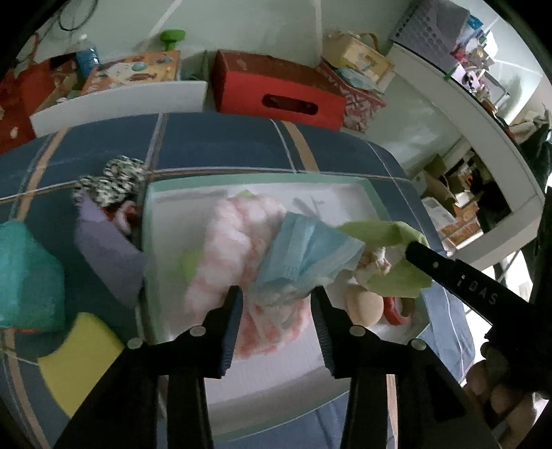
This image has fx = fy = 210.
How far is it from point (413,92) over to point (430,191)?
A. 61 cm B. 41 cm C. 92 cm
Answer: A
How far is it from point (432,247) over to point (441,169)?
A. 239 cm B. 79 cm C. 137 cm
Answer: C
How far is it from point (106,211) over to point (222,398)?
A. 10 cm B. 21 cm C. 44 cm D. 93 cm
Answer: B
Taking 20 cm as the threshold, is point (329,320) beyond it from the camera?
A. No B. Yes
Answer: A
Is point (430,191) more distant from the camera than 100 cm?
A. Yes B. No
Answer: B
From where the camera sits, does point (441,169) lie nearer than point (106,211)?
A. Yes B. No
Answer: B
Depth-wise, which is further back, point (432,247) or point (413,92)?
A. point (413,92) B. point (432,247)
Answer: A
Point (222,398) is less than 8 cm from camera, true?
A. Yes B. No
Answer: B
